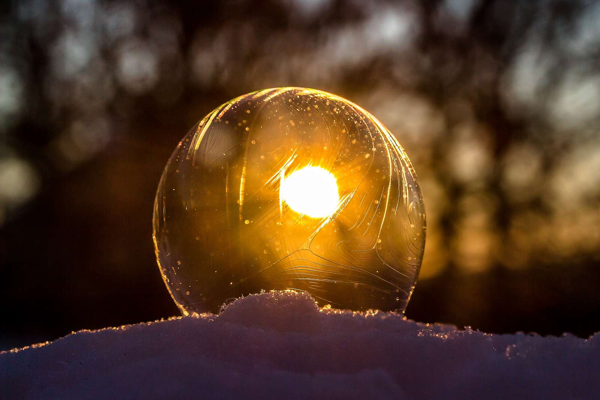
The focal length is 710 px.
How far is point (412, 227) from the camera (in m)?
0.20
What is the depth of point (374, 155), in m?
0.19
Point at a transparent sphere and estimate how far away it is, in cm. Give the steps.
Position in the image: (290, 205)
Endpoints: (155, 202), (424, 210)
Span in the image = sqrt((424 - 155)^2 + (210 - 202)^2) = 269 px
Real span ≈ 7.0 cm
Distance = focal length * real span / span in the image = 710 * 7.0 / 269 = 18.5 cm
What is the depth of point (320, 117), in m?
0.19
